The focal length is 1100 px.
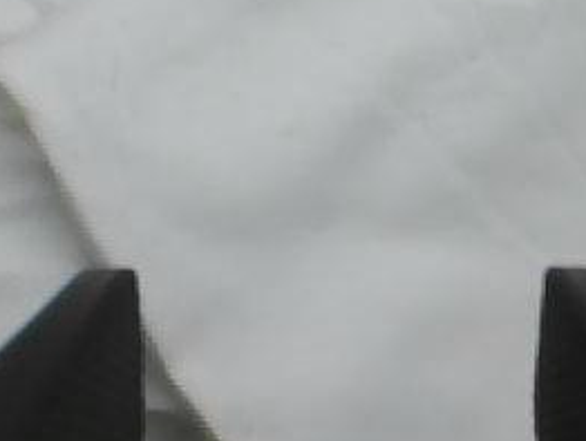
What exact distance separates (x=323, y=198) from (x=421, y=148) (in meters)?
0.030

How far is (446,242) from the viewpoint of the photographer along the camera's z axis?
269mm

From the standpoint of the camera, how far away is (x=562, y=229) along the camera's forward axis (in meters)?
0.286

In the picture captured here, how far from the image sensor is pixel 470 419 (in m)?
0.267

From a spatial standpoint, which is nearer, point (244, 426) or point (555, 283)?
point (555, 283)

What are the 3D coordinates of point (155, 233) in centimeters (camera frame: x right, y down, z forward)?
(-2.9, 0.3, 24.0)

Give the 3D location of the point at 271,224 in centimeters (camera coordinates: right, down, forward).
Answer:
(-0.5, 0.1, 25.0)

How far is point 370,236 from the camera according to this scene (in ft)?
0.853

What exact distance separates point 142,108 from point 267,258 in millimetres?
43

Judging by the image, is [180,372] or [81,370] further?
[180,372]

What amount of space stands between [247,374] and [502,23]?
11.2cm

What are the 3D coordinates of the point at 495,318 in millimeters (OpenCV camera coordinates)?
(49, 24, 274)

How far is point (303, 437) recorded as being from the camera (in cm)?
25.2

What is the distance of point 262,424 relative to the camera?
0.248 metres

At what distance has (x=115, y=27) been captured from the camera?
23.9 cm

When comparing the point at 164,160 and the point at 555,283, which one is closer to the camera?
the point at 555,283

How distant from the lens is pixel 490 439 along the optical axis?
0.884 feet

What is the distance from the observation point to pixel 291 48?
256 mm

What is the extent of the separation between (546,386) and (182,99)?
0.144 m

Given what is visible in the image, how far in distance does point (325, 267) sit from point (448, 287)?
1.31 inches

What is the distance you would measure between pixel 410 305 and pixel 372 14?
0.231 feet
